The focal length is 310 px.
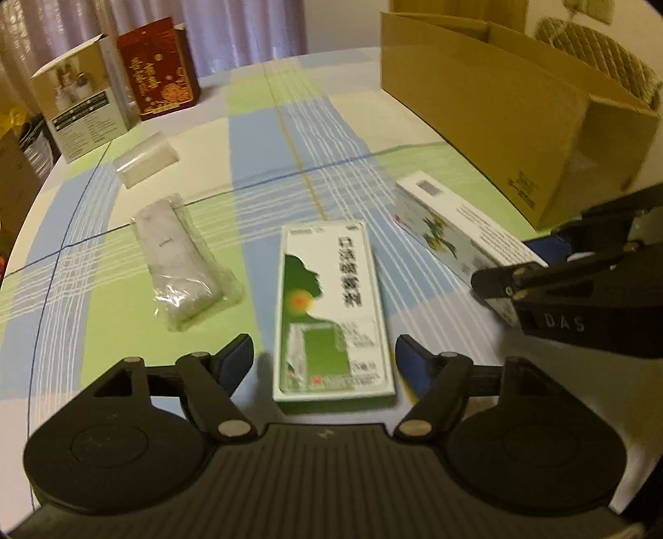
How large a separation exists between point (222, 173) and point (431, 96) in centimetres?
25.0

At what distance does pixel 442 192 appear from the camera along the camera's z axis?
0.199 meters

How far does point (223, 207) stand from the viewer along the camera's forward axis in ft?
0.861

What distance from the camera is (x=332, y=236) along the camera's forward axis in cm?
19.0

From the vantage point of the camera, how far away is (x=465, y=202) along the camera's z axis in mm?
190

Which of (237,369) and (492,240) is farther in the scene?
(492,240)

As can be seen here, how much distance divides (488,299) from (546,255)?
0.047m

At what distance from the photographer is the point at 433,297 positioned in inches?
7.56

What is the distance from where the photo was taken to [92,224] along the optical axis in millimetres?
269

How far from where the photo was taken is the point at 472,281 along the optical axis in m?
0.176

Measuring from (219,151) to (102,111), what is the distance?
26.4cm

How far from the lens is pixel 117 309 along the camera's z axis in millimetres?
200

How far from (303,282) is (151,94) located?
45.9 centimetres

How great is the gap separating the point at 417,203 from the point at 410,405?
0.422 feet

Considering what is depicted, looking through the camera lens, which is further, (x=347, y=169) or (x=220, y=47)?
(x=220, y=47)

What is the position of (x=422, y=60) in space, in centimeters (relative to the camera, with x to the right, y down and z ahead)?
(11.2, -23.6, 29.0)

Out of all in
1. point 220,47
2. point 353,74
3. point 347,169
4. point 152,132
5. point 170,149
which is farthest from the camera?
point 220,47

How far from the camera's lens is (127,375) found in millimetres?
78

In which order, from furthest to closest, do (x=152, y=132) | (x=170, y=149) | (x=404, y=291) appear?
(x=152, y=132) → (x=170, y=149) → (x=404, y=291)

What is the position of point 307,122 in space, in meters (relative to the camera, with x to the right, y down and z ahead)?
(-0.023, -0.174, 0.351)

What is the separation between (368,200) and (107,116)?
446 mm

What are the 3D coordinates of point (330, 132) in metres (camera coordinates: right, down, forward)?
(0.005, -0.152, 0.334)

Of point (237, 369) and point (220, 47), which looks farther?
point (220, 47)
